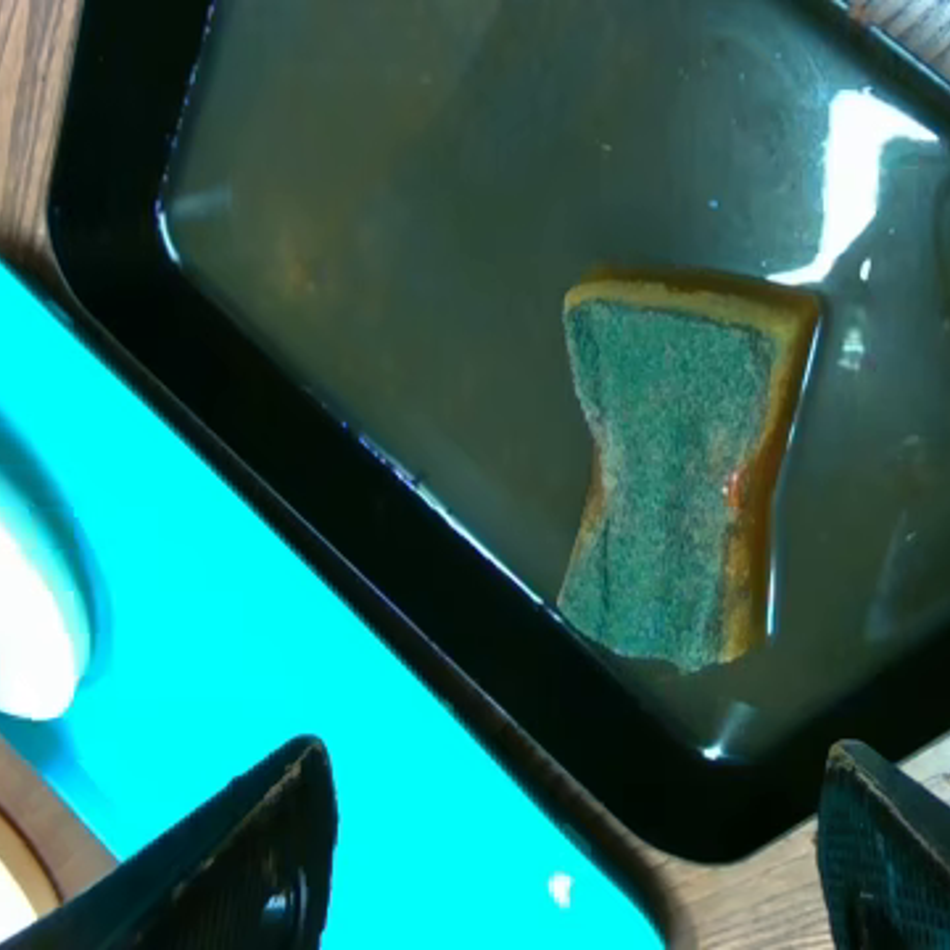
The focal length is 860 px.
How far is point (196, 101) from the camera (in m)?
0.26
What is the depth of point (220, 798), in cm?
7.6
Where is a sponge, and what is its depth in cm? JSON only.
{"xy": [690, 341], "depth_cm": 19.0}
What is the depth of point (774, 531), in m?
0.22
